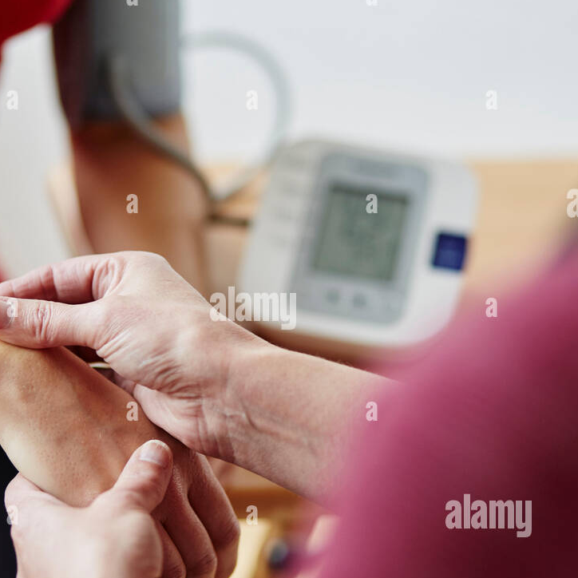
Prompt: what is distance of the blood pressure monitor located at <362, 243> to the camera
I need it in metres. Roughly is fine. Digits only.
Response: 0.92

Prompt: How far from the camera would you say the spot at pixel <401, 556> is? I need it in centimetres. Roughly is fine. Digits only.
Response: 49

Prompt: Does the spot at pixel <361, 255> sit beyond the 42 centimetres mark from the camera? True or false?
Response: true

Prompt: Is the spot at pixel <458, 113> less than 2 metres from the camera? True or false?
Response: true

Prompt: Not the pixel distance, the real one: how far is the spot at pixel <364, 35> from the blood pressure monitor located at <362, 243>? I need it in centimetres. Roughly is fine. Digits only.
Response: 25

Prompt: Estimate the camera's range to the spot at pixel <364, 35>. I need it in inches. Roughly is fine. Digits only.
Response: 43

